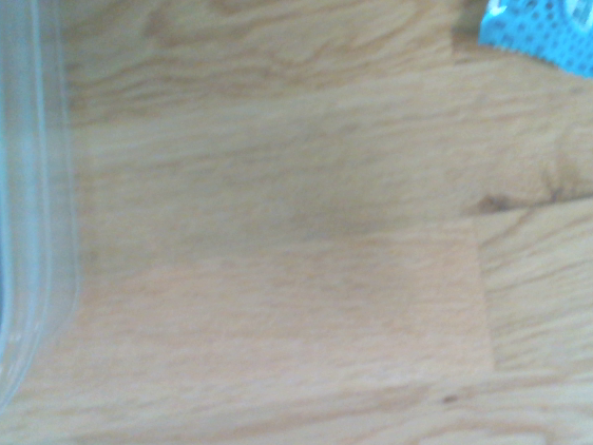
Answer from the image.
depth to the surface at (177, 381) (meters) = 0.227
depth to the surface at (106, 94) (meters) = 0.229
the surface at (292, 389) distance from lens (meters) = 0.225
the surface at (118, 160) z distance from camera (meters) = 0.229
range to the surface at (470, 204) (meters) = 0.223
